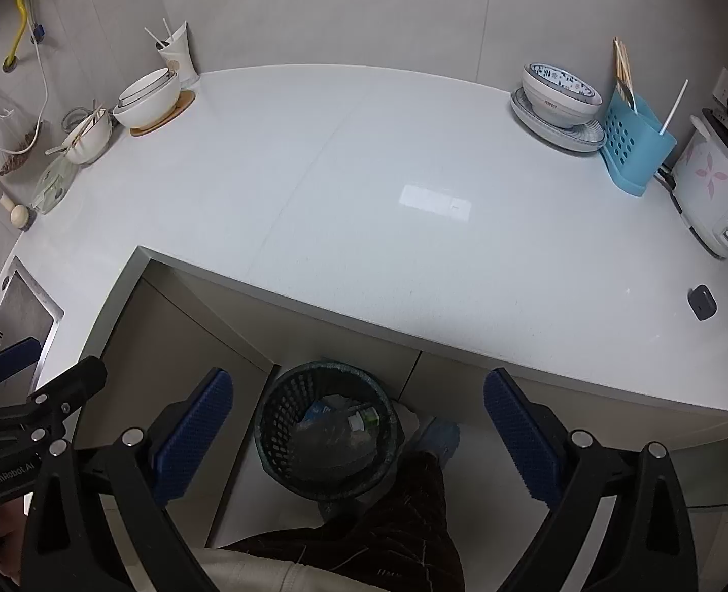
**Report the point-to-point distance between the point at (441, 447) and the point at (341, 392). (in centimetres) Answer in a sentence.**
The distance separating the point at (441, 447) and the point at (341, 392) is roughly 44.5 centimeters.

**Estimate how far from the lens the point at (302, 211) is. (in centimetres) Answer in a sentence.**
Measured from the camera, the point at (302, 211) is 36.2 centimeters away.

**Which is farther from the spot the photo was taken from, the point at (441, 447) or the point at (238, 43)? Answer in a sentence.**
Between the point at (441, 447) and the point at (238, 43), the greater distance from the camera belongs to the point at (441, 447).

